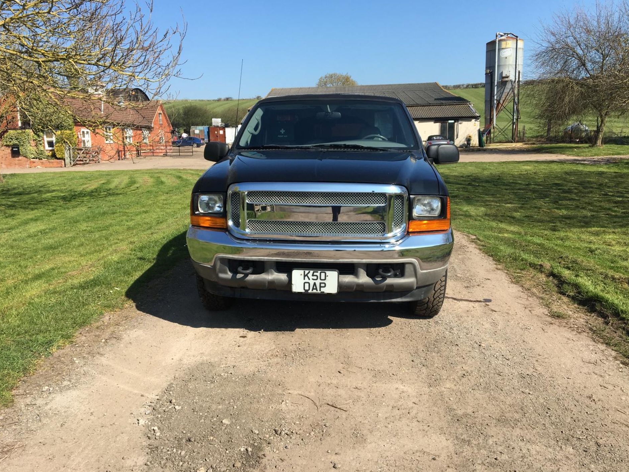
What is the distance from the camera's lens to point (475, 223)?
9.28 metres

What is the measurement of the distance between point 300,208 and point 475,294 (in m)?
2.37

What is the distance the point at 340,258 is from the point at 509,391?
1.40 m

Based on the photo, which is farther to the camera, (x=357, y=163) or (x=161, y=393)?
(x=357, y=163)

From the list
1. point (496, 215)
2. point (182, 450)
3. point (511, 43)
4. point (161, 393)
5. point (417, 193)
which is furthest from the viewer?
point (511, 43)

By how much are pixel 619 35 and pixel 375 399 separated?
2104 centimetres

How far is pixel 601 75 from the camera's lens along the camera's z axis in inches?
700

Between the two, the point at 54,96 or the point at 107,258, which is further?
the point at 54,96

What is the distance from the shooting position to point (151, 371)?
3.47 m

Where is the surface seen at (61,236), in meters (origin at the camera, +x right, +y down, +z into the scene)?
(-4.21, 0.01, 8.48)

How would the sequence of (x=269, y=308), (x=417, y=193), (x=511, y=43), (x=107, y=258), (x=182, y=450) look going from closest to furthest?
(x=182, y=450) < (x=417, y=193) < (x=269, y=308) < (x=107, y=258) < (x=511, y=43)

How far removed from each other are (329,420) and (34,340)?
2440 millimetres

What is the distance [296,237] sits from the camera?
383 centimetres

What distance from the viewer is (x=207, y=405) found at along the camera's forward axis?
301 cm

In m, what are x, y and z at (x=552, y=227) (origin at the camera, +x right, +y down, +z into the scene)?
(4.00, -0.13, 8.57)

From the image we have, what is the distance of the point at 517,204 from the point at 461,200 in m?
1.40

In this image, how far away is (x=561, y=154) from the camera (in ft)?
99.1

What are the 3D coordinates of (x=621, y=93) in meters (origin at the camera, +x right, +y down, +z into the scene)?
(9.89, -4.60, 16.45)

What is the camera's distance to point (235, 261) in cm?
387

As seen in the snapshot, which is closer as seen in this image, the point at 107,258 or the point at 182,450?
the point at 182,450

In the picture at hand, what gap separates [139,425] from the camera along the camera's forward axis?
2.81m

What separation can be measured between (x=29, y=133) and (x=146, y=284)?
34.9 m

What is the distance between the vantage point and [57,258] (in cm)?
681
